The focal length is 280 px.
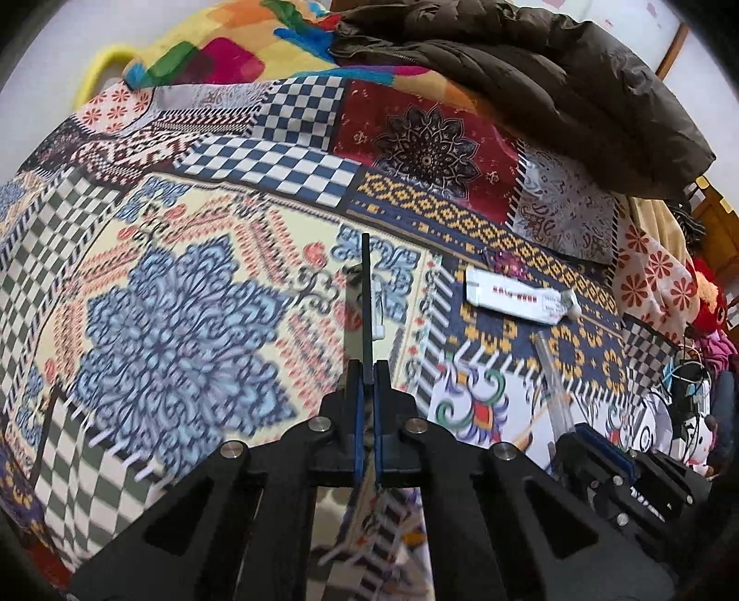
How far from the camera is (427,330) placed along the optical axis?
147 millimetres

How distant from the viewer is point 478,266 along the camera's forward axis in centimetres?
17.9

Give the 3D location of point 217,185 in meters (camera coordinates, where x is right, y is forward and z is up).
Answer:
(-0.107, 0.167, 0.079)

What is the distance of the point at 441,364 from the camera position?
0.140 metres

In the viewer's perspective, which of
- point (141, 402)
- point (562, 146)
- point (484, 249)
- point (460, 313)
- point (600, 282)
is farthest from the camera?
point (600, 282)

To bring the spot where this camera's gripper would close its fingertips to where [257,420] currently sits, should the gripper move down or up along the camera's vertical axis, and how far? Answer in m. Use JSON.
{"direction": "down", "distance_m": 0.018}

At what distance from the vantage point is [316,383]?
122mm

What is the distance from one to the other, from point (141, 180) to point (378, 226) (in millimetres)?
200

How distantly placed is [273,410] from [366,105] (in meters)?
0.283

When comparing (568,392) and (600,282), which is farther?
(600,282)

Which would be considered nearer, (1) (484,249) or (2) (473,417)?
(2) (473,417)

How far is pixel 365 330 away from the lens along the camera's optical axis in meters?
0.130

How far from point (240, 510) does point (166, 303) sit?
0.377ft

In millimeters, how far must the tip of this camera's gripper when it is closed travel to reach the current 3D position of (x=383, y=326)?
24

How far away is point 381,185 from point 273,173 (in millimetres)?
79

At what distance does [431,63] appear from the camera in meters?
0.229

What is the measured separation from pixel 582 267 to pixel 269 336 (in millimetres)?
335

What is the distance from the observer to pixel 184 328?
118 millimetres

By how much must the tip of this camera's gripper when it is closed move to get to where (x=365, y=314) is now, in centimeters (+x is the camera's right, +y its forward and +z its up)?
(-0.2, 0.4, 2.7)

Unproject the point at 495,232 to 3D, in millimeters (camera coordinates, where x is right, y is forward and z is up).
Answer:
(98, 202, 51)

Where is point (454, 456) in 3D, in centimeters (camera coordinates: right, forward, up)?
(2.2, 6.3, -4.1)

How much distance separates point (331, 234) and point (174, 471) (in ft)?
0.501

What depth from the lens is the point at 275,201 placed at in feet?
0.551

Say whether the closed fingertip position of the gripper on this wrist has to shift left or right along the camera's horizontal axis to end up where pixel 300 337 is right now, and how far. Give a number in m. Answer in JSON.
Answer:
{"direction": "left", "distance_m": 0.032}

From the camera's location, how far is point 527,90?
196mm

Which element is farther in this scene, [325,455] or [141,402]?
[141,402]

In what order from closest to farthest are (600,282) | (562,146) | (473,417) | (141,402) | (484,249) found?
(141,402) < (473,417) < (484,249) < (562,146) < (600,282)
